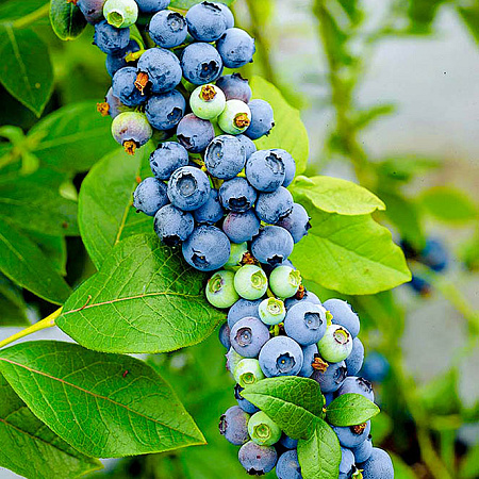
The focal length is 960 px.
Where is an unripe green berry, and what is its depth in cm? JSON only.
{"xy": [263, 429], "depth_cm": 32.0}
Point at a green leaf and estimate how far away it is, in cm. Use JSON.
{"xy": [142, 302], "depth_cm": 34.0}
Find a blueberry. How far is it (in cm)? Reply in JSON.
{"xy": [207, 248], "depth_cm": 32.3}
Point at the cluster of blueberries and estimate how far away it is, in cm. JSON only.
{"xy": [288, 349], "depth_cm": 30.9}
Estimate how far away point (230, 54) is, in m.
0.337
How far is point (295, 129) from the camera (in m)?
0.395
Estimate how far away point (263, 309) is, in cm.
31.8
